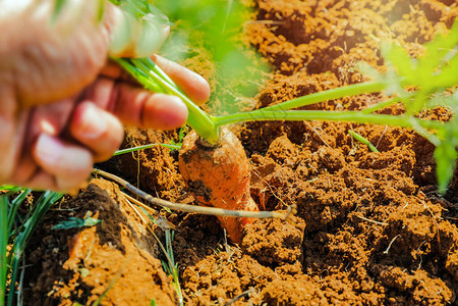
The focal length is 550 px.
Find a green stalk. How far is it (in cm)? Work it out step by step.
Position in the image: (331, 118)
Opposite edges: (213, 118), (441, 124)
Size in pixels = √((441 − 213)² + (124 − 118)²) = 228 px
Real size ≈ 12.1 cm
Depth = focal length × real size / size in pixels = 550 × 12.1 / 228 = 29.2 cm
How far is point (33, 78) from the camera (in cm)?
25.7
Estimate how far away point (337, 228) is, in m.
0.35
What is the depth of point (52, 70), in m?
0.26
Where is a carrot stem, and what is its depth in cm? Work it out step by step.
Position in the image: (170, 88)
Opposite edges: (114, 58), (218, 137)
Size in pixels = √((218 − 114)² + (137 − 58)²) = 131 px
Real size ≈ 7.3 cm
Depth = focal length × real size / size in pixels = 550 × 7.3 / 131 = 30.6 cm
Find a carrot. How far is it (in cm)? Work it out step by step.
Position in the image: (219, 177)
Opposite edges: (193, 131), (241, 239)
Size in pixels = √((241 − 193)² + (239 − 131)²) = 118 px
Real size ≈ 7.5 cm
Depth = focal length × real size / size in pixels = 550 × 7.5 / 118 = 35.0 cm
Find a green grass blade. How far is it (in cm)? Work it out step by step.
Position in the image: (146, 147)
Opposite edges: (113, 154), (180, 146)
Size in pixels = √((180 − 113)² + (154 − 146)²) = 67 px
Real size ≈ 4.5 cm
Depth = focal length × real size / size in pixels = 550 × 4.5 / 67 = 36.9 cm
